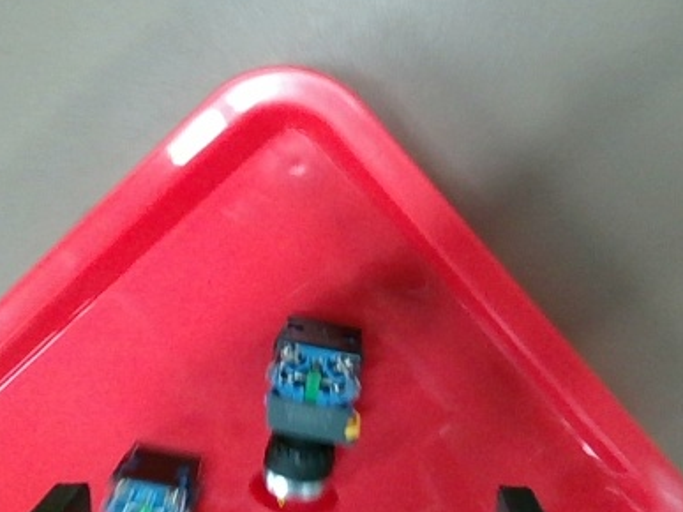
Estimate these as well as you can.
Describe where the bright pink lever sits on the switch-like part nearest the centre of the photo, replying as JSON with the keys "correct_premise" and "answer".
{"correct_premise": false, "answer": "There is no bright pink lever on that part; it has a small yellow piece at its lower right side."}
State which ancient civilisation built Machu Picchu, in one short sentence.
Machu Picchu was built by the Inca.
depth of the point at x=639, y=292
Answer in a sentence.
The range from the camera to the point at x=639, y=292 is 28.0 centimeters.
How far does the camera sit from the red tray at pixel x=34, y=341? Answer in a sentence.
The camera sees the red tray at pixel x=34, y=341 at a depth of 29.2 centimeters.
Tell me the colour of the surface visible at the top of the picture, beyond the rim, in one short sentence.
The surface is grey.
For this image, determine the depth of the point at x=193, y=23. Answer in a sentence.
The distance between the camera and the point at x=193, y=23 comes out to 26.2 centimeters.
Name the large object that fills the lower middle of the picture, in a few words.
A plastic tray
